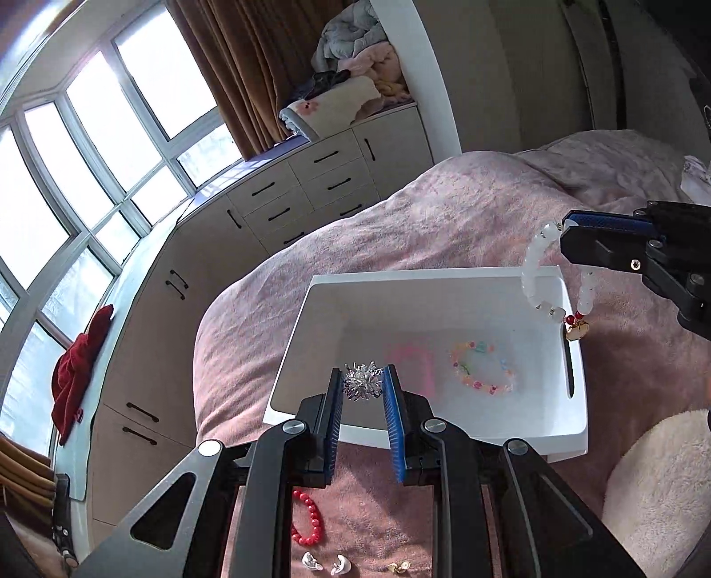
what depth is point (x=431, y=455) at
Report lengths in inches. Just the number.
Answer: 3
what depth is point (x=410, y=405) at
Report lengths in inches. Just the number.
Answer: 4
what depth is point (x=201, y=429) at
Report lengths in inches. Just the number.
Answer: 15
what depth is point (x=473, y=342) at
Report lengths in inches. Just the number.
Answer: 12
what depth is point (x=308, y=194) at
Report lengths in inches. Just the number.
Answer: 53
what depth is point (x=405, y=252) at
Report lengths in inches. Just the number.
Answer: 17
